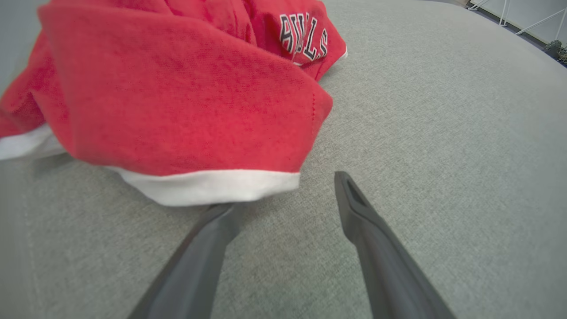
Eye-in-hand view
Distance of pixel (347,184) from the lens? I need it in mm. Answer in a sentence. That's 92 millimeters.
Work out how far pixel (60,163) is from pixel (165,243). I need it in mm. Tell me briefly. Just about 87 millimeters.
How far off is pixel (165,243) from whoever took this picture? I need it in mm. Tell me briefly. Roughly 109 millimeters from the viewpoint.
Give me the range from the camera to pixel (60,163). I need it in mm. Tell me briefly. Looks like 125 millimeters.
